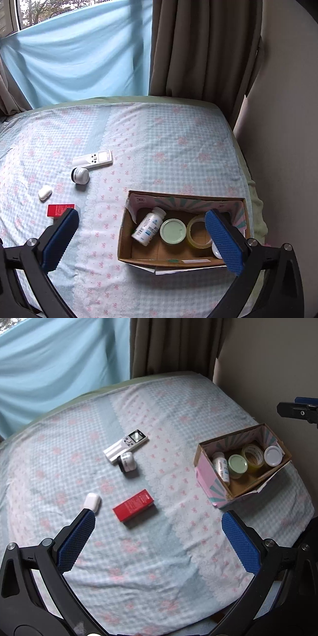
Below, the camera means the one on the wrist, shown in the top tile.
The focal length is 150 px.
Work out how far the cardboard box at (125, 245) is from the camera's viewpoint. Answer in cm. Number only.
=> 31.6
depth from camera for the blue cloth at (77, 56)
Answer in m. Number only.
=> 0.732
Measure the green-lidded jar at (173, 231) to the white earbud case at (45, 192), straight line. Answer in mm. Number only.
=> 444
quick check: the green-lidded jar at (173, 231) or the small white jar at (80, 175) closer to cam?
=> green-lidded jar
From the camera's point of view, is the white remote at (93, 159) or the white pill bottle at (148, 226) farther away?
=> white remote
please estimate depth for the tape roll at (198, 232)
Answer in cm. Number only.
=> 37.5
